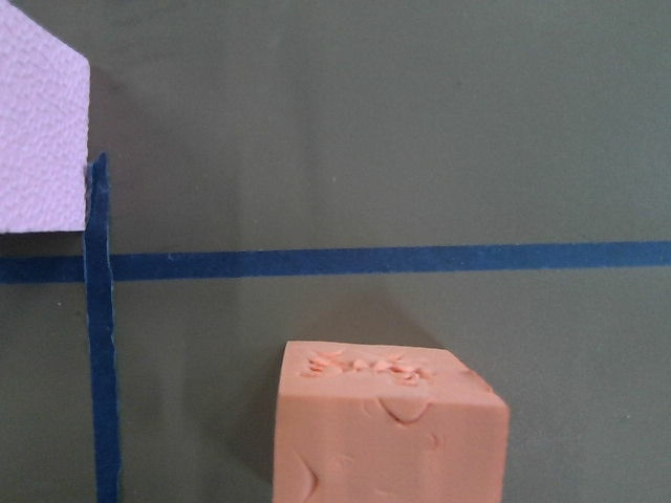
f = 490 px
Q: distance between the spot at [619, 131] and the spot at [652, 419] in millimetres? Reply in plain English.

Best guess: 116 millimetres.

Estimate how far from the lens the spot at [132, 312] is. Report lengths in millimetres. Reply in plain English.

Maybe 179 millimetres.

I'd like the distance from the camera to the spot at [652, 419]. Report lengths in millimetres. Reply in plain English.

It's roughly 195 millimetres from the lens.

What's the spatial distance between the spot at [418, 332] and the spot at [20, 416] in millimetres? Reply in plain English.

152 millimetres

